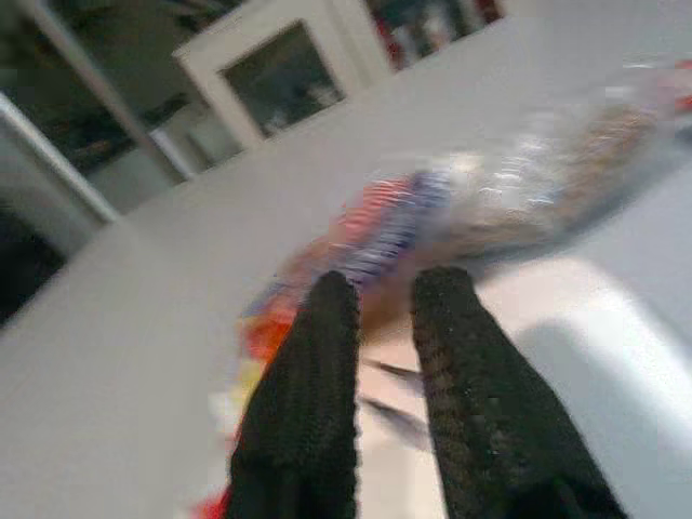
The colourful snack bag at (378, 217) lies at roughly 0.22 metres from the camera.
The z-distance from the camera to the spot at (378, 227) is 0.21 metres.
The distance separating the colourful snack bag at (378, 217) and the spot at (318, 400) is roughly 0.16 metres.
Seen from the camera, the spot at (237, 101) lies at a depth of 1.02 metres.
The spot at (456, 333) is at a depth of 0.07 metres.
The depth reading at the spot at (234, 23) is 0.93 metres.
